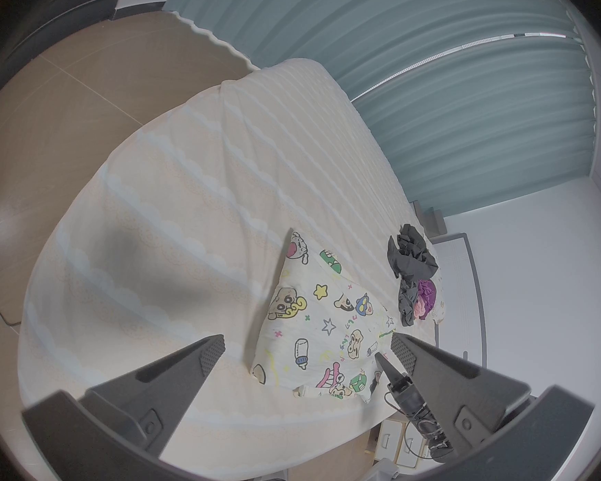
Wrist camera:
Which is further off, pixel x=175, y=118 or pixel x=195, y=310?
Answer: pixel x=175, y=118
Estimate the distance that separates pixel x=394, y=107 and pixel x=195, y=310. Answer in centimetres. Digits only.
Answer: 159.2
Guess how far pixel x=394, y=107 is from the lens. Answer in centimetres. Digits only.
Answer: 103.9
I'm trying to figure out if pixel x=349, y=281 or pixel x=280, y=254 is closer to the camera. Which?
Answer: pixel x=280, y=254
Which of pixel x=213, y=292 or pixel x=320, y=161 is the shorter distance from the camera?
Answer: pixel x=213, y=292
Please estimate how far pixel x=175, y=118 lies from pixel x=349, y=281. Answer in centimetres. Digits only.
Answer: 36.5
Say how far pixel x=213, y=292 is from pixel x=280, y=254. Answer in centimetres. Digits only.
Answer: 10.8
